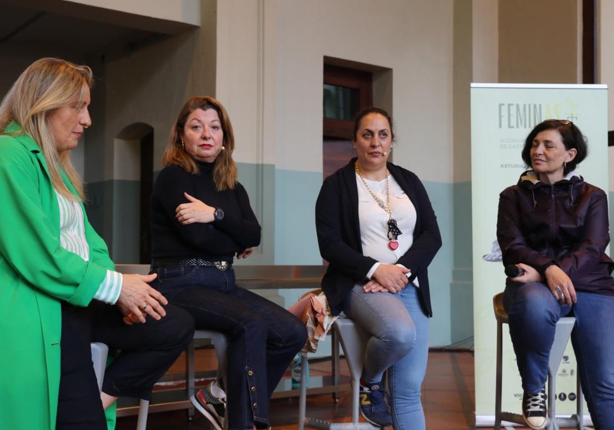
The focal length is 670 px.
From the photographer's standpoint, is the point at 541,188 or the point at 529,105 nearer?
the point at 541,188

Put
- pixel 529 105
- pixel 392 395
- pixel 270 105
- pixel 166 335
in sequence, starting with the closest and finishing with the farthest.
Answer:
pixel 166 335 < pixel 392 395 < pixel 529 105 < pixel 270 105

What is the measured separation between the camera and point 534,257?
256cm

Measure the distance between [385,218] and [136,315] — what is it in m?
1.10

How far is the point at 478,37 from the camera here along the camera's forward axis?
6833 millimetres

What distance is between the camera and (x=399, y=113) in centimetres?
656

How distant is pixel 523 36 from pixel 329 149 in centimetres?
232

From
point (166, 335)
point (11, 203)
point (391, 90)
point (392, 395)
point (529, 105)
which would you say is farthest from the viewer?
point (391, 90)

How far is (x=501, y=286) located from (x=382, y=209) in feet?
4.38

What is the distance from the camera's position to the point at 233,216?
2.45 meters

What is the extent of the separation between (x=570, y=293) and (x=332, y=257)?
87cm

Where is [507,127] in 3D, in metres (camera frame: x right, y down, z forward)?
(1.08, -0.47, 3.64)

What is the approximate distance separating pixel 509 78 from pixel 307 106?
7.65ft

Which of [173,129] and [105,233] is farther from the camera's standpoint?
[105,233]

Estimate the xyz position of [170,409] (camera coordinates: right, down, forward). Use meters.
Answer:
(-0.68, 0.97, 3.34)

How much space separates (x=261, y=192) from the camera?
5.43 meters

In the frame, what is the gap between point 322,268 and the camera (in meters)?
3.90

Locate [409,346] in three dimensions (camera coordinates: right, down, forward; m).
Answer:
(0.36, 0.47, 2.39)

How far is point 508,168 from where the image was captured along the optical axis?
360cm

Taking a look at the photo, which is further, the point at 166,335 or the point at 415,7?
the point at 415,7

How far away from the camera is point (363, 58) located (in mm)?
6313

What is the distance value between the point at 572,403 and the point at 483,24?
4.42 m

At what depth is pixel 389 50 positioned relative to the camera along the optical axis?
6.52 metres
